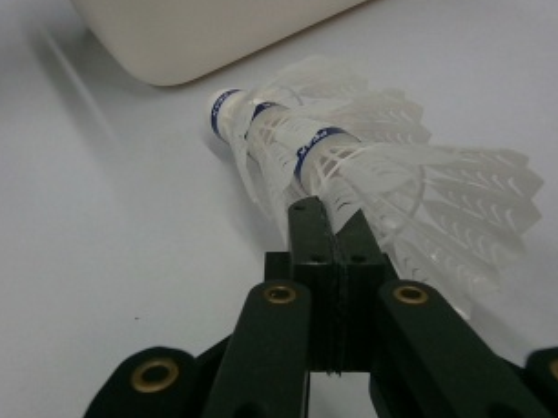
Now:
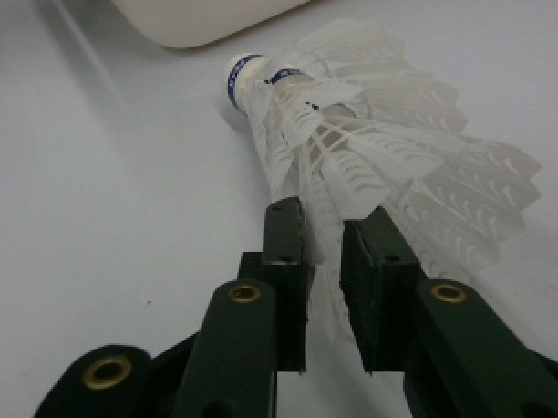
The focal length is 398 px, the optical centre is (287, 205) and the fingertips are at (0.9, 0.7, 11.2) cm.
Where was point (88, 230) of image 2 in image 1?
[83, 255]
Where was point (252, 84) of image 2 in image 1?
[235, 114]
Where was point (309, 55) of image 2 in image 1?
[285, 90]
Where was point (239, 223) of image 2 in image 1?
[226, 244]
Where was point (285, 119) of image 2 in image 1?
[269, 143]
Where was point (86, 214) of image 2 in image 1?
[81, 239]
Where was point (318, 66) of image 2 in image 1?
[293, 99]
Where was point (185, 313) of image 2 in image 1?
[169, 327]
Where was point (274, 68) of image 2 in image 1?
[254, 101]
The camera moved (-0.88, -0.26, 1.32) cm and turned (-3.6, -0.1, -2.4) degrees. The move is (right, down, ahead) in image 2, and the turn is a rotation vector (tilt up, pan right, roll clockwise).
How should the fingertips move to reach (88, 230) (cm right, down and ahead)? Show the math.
In image 1: (83, 255)
Lens distortion: small
Without the rotation = (83, 255) rotated by (3.6, 0.1, 2.4) degrees = (84, 221)
Shift in y = 221 - 230 = -9 px, too small to triangulate
Estimated depth ≈ 15.2 cm
Right of the camera = (x - centre x) × depth / focal length = (88 - 287) × 15.2 / 398 = -7.6 cm
Down from the camera = (y - centre y) × depth / focal length = (230 - 205) × 15.2 / 398 = 1.0 cm
Offset = (right, down, depth) - fingertips = (-7.6, 1.0, 15.2) - (0.9, 0.7, 11.2) = (-8.5, 0.3, 4.0) cm
Would closing now pinch that exact spot? no
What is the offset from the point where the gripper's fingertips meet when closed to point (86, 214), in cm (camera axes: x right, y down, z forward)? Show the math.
In image 1: (81, 239)
Lens distortion: small
Without the rotation = (81, 239) rotated by (3.6, 0.1, 2.4) degrees = (82, 205)
Shift in y = 205 - 214 = -9 px, too small to triangulate
Estimated depth ≈ 15.7 cm
Right of the camera = (x - centre x) × depth / focal length = (86 - 287) × 15.7 / 398 = -7.9 cm
Down from the camera = (y - centre y) × depth / focal length = (214 - 205) × 15.7 / 398 = 0.4 cm
Offset = (right, down, depth) - fingertips = (-7.9, 0.4, 15.7) - (0.9, 0.7, 11.2) = (-8.8, -0.3, 4.5) cm
Would closing now pinch that exact spot? no
